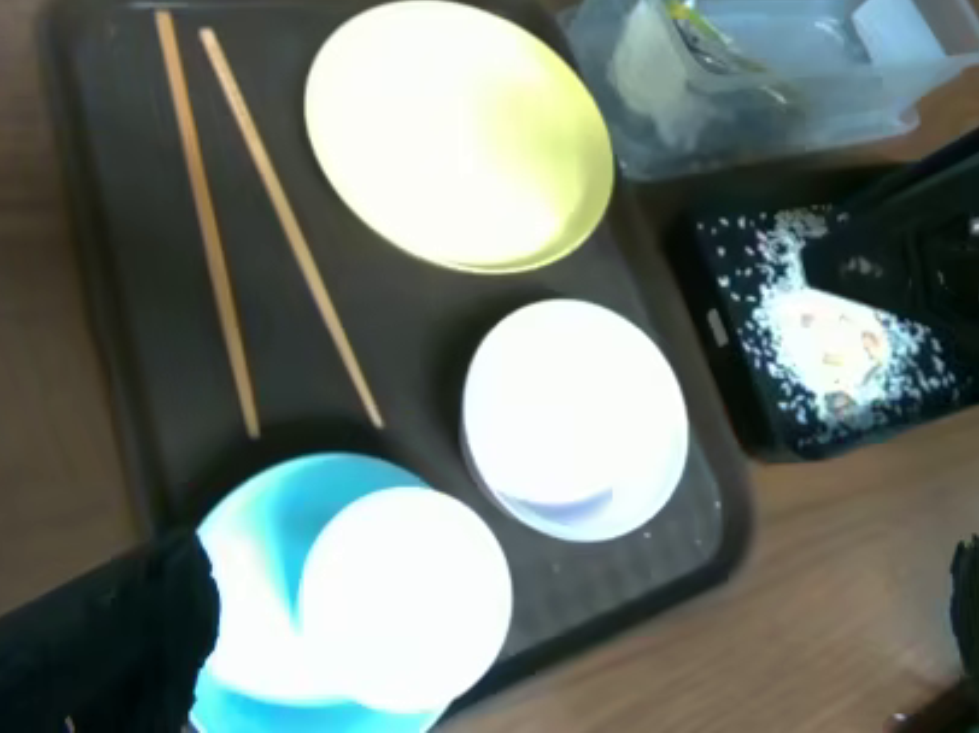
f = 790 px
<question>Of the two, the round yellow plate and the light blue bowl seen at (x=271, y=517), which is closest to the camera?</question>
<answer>It's the light blue bowl.</answer>
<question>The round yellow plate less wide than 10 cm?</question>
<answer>No.</answer>
